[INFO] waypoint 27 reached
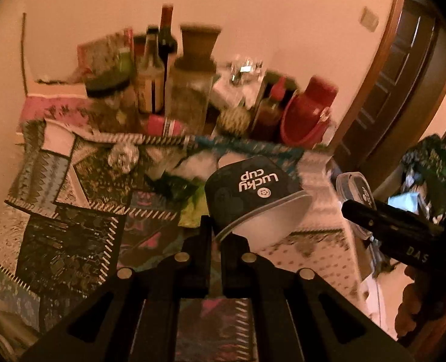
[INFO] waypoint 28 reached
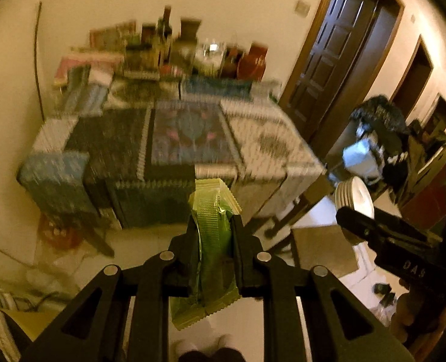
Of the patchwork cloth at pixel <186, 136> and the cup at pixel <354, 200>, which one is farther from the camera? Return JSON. {"result": "patchwork cloth"}
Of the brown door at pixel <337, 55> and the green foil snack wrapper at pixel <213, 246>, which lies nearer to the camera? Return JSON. {"result": "green foil snack wrapper"}
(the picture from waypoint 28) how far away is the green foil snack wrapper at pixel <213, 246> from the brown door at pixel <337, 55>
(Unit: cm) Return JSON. {"result_cm": 194.6}
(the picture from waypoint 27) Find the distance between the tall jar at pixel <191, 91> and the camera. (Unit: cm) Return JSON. {"result_cm": 31.9}
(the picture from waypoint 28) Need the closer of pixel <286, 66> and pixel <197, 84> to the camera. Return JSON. {"result": "pixel <197, 84>"}
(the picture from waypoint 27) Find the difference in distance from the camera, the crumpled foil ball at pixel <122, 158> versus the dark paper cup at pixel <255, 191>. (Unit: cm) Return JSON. {"result_cm": 18.5}
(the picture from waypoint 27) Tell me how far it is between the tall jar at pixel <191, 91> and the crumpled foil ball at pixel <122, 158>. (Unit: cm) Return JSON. {"result_cm": 17.8}
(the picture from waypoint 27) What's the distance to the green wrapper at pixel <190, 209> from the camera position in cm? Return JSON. {"result_cm": 27.8}
